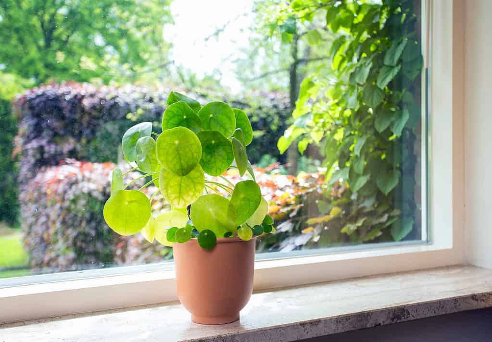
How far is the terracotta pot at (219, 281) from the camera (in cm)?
81.4
